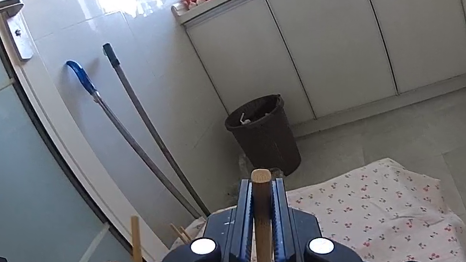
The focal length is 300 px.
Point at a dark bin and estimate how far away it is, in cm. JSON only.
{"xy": [266, 140], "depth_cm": 114.9}
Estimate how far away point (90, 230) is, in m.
0.511
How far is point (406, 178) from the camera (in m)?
0.582
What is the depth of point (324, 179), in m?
1.109
